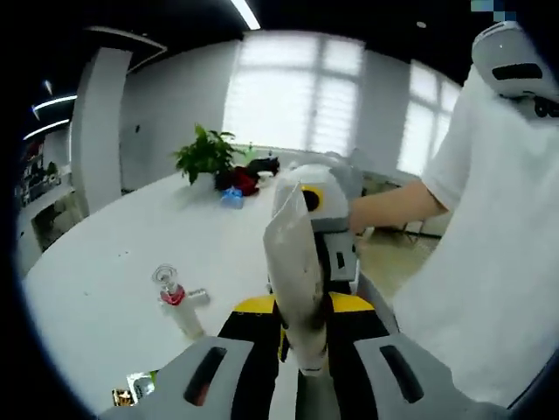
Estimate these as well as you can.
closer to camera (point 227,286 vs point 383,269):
point 227,286
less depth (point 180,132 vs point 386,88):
point 386,88
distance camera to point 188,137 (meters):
2.05
